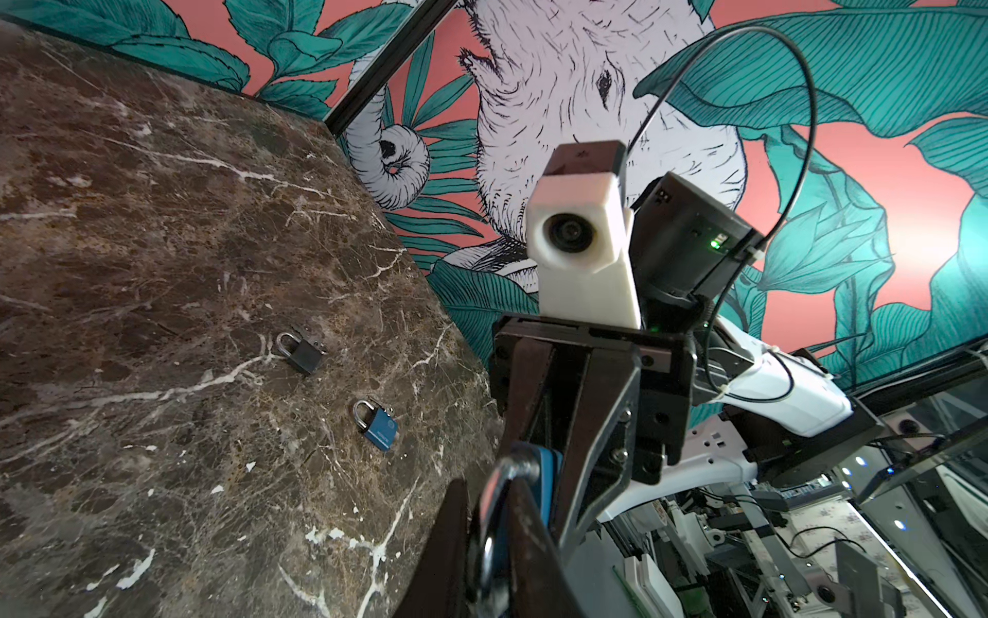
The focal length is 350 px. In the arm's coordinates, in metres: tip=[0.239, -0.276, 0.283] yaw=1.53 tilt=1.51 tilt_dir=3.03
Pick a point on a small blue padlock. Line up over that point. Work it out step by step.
Small blue padlock: at (378, 430)
Going straight down, the gripper lands at: (480, 498)
Offset right in the image: about 0.114 m (measured parallel to the ground, though from here the point appears left of the landing spot)
Offset up in the image: about 0.221 m
Image right, in the arm's axes = (cos(yaw), sin(yaw)) = (cos(1.53), sin(1.53)) = (0.041, 0.999)
Image up, in the arm's axes = (-sin(yaw), cos(yaw)) = (-0.999, 0.041)
Move = offset right * image right + offset up * image up = 0.114 * (0.041, 0.999) + 0.221 * (-0.999, 0.041) = (-0.216, 0.123) m
Target = tip + move = (0.239, -0.276) + (-0.216, 0.123) = (0.023, -0.153) m
Length of the move = sqrt((-0.216)^2 + 0.123^2) = 0.249 m
Lined up before moving (within 0.02 m)? 0.249 >= 0.02, so no
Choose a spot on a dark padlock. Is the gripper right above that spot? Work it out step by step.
Dark padlock: at (306, 355)
Going straight down, the gripper lands at: (480, 498)
Offset right in the image: about 0.000 m
Offset up in the image: about 0.246 m
Image right, in the arm's axes = (cos(yaw), sin(yaw)) = (cos(1.53), sin(1.53)) = (0.041, 0.999)
Image up, in the arm's axes = (-sin(yaw), cos(yaw)) = (-0.999, 0.041)
Move = offset right * image right + offset up * image up = 0.000 * (0.041, 0.999) + 0.246 * (-0.999, 0.041) = (-0.246, 0.010) m
Target = tip + move = (0.239, -0.276) + (-0.246, 0.010) = (-0.007, -0.266) m
Length of the move = sqrt((-0.246)^2 + 0.010^2) = 0.246 m
Lined up (within 0.02 m)? 0.246 >= 0.02, so no
